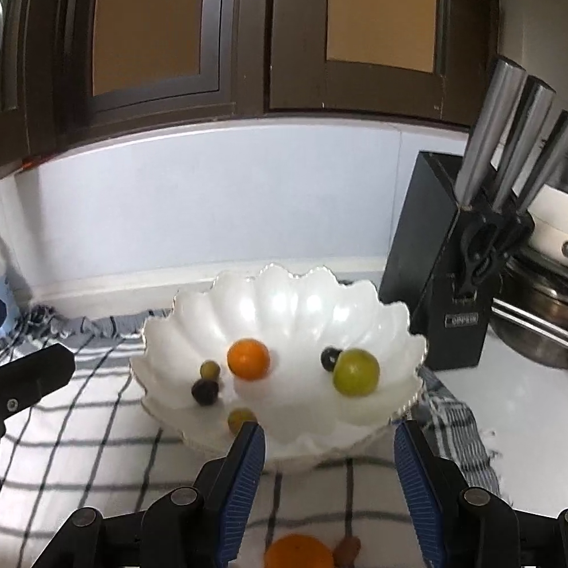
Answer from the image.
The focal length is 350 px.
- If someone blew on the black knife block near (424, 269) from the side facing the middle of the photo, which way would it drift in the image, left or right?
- right
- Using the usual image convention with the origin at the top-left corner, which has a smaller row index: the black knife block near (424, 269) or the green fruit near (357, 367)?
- the black knife block
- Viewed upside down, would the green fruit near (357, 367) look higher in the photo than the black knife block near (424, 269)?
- yes
